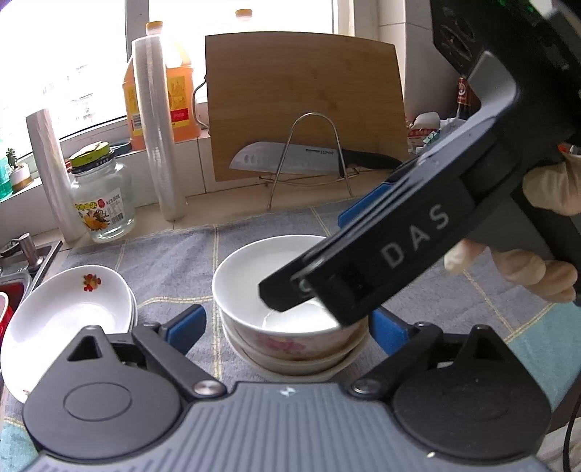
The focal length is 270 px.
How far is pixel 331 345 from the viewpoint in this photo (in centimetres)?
14.2

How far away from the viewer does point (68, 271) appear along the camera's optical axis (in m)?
0.244

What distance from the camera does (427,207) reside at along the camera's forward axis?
6.1cm

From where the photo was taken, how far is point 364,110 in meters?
0.423

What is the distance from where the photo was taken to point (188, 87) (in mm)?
396

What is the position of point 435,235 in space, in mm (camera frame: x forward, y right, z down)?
(61, 37, -1)

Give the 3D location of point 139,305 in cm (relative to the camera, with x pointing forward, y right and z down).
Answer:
(26.1, -16.3, 7.0)

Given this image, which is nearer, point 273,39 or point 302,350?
point 302,350

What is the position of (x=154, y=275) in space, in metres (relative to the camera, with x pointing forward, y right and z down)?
(0.302, -0.163, 0.042)

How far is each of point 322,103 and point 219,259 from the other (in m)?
0.297

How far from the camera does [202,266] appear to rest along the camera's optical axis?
1.054 ft

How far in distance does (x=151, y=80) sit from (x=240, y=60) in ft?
0.470

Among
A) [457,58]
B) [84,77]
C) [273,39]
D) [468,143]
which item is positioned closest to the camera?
[468,143]

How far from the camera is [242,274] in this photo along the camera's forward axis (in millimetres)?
190

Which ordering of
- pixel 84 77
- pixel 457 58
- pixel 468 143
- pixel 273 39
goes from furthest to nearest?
pixel 84 77 > pixel 273 39 > pixel 457 58 > pixel 468 143

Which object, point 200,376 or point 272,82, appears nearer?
point 200,376

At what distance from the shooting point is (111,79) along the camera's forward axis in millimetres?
438

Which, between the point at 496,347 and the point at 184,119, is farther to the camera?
the point at 184,119

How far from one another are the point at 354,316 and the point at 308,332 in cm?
7.2

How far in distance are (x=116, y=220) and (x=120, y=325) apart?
223mm

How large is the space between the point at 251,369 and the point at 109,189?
1.088ft

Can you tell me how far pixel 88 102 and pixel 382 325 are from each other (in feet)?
2.336

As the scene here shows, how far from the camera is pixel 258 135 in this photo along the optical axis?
0.395 metres
